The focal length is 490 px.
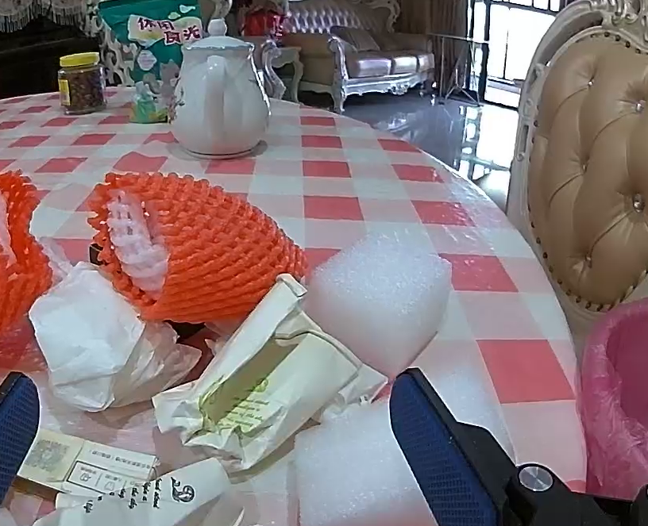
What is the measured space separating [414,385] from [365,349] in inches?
6.10

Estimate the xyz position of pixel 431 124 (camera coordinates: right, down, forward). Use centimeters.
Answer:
(101.2, -122.5, 426.1)

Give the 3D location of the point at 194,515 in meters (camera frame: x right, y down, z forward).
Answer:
(-0.040, 0.085, 0.144)

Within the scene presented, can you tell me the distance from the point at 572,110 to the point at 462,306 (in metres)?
0.500

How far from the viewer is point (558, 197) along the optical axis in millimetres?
683

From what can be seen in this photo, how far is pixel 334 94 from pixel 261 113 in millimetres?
3591

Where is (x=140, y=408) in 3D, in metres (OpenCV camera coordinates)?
(-0.091, 0.076, 0.231)

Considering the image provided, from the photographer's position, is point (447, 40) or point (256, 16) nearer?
point (256, 16)

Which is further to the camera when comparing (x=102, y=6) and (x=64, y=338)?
(x=102, y=6)

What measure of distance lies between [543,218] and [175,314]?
0.694 metres

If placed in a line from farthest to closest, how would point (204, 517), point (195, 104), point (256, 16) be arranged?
1. point (256, 16)
2. point (195, 104)
3. point (204, 517)

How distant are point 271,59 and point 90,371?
135.73 inches

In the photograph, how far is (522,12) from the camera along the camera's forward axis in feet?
15.385

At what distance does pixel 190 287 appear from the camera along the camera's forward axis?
0.695 feet

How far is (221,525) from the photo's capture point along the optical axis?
0.522 feet

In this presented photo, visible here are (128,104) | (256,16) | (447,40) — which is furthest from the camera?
(447,40)

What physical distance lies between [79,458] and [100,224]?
0.117 meters

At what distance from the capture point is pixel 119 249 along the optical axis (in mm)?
220

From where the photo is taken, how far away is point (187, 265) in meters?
0.208

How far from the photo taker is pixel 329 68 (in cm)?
384.9

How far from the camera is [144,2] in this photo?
0.671 metres

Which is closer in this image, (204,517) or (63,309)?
(204,517)

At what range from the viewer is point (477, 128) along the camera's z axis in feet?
14.348
